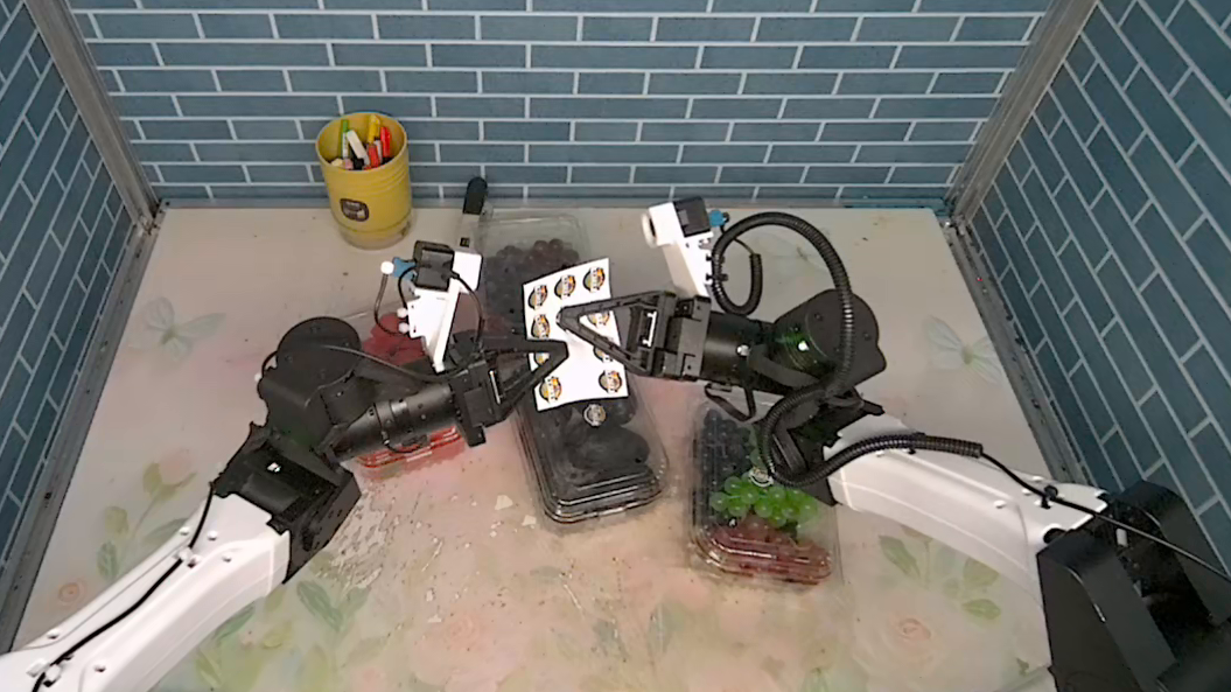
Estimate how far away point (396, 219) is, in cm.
115.2
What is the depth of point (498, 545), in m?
0.917
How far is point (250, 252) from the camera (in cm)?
119.0
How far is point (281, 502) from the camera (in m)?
0.576
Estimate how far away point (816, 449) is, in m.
0.634
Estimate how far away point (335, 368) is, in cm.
56.2
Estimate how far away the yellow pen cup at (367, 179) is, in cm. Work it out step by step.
Physical span: about 10.6 cm
Edge pixels: (324, 179), (410, 179)
Span in pixels = 410 - 324 = 86 px
Focal length: about 860 px
Distance = focal length * physical span / span in pixels = 860 * 10.6 / 86 = 106.0 cm
